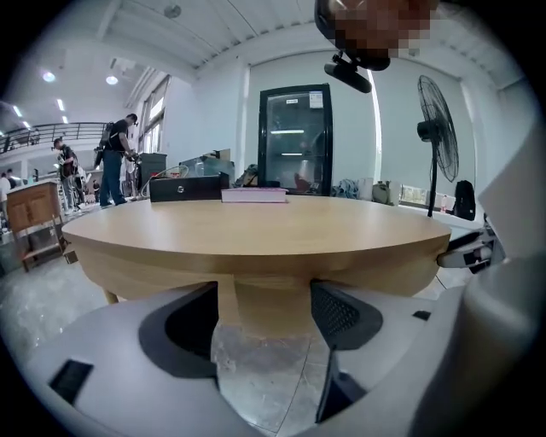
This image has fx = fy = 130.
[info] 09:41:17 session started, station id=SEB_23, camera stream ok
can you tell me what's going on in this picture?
a robot gripper is in front of a light wooden table with a black box and a flat pinkish-purple item on it, in a big white room with a fan and a few people in the background.

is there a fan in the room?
yes, a black standing one

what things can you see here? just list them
round wooden table, black box, standing fan, glass-door cabinet, people, gripper

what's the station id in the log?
SEB_23

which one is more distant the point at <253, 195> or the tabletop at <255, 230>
The point at <253, 195>

